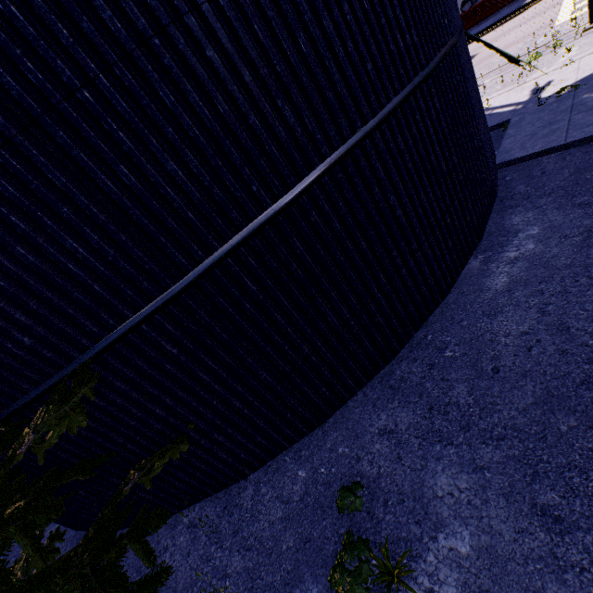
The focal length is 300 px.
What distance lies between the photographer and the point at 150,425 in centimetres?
379

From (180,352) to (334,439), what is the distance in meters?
2.46

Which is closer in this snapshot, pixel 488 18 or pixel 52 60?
pixel 52 60

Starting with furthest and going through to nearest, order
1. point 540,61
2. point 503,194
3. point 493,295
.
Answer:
point 540,61 > point 503,194 > point 493,295

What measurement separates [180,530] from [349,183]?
5.63 meters

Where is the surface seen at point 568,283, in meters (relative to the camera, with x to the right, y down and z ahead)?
(3.61, -0.17, 3.93)

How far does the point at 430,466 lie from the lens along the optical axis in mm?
3307

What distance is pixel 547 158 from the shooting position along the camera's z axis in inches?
241

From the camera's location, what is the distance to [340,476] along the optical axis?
379 cm

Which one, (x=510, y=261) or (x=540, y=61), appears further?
(x=540, y=61)

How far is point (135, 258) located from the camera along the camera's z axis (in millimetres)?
2926

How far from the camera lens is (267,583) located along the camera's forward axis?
338 centimetres

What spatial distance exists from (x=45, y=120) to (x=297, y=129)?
220 centimetres

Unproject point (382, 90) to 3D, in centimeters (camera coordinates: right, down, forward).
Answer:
(105, -252, 363)

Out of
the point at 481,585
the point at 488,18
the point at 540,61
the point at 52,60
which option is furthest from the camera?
the point at 488,18

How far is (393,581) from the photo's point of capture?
275 cm

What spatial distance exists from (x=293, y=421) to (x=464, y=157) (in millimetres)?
5080

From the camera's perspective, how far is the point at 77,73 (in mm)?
2354

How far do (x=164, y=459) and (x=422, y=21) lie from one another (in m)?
6.73

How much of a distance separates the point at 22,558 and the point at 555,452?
6.30 m

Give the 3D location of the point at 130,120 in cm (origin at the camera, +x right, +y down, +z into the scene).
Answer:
(-144, -152, 256)

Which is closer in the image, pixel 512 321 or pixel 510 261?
pixel 512 321

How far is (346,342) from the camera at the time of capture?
165 inches
